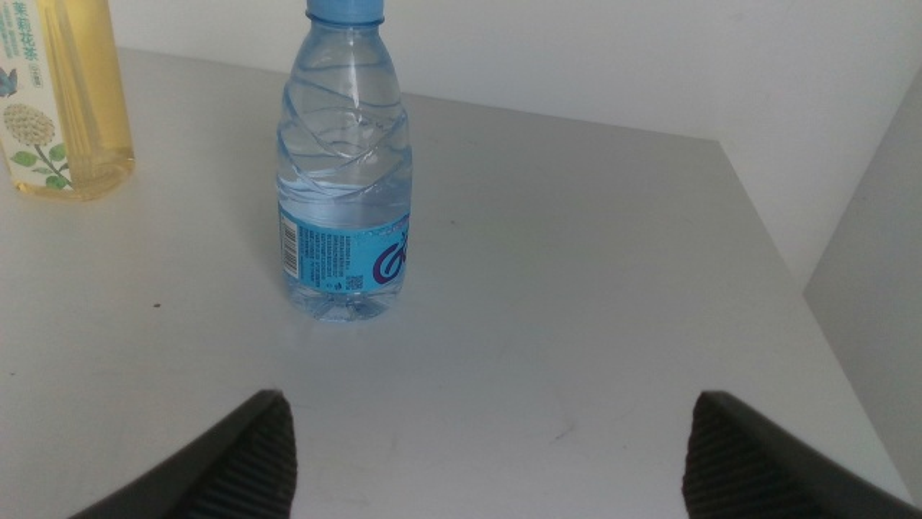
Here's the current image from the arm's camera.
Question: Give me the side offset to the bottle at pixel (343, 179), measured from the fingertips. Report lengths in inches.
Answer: Taken left-right from the claw, the bottle at pixel (343, 179) is located 2.4 inches left.

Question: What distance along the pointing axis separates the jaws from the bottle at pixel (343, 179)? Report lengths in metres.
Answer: Along the tool axis, the bottle at pixel (343, 179) sits beyond the tool tip by 0.193 metres.

